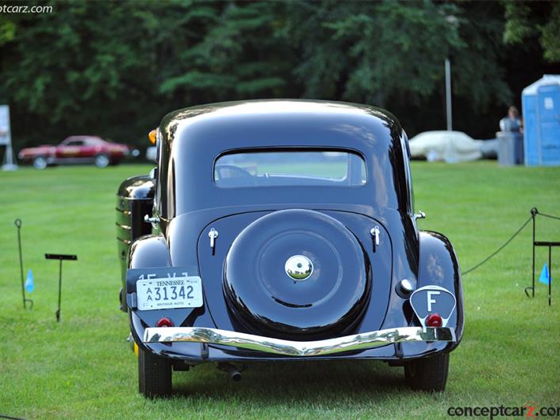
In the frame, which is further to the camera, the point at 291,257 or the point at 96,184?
the point at 96,184

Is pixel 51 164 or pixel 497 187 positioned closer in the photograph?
pixel 497 187

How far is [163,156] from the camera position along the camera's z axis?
681 centimetres

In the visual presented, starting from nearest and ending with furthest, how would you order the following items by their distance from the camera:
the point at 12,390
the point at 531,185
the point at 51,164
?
the point at 12,390, the point at 531,185, the point at 51,164

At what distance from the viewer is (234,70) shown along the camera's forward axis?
48722 mm

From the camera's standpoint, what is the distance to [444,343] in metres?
5.66

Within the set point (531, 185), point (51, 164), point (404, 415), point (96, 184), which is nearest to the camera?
point (404, 415)

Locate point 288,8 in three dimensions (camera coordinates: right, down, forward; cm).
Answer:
(40, -939, 4485)

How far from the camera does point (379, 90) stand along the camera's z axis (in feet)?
138

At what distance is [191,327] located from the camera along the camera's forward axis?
565 centimetres

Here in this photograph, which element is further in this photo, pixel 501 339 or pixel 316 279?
pixel 501 339

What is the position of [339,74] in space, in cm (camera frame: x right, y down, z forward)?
(275, -628, 4473)

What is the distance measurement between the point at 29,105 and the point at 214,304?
45.4 meters

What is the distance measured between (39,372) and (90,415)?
1485 mm

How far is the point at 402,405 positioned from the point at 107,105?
1861 inches

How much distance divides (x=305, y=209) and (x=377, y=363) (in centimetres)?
171

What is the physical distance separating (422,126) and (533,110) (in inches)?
967

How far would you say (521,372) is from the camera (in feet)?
21.4

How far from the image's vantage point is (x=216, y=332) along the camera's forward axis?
550cm

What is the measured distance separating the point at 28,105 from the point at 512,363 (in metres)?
46.3

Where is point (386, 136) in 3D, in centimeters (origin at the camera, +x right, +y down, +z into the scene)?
(73, -50, 658)

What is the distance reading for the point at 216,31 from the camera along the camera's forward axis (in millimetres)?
46710

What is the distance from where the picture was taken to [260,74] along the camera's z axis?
163 feet
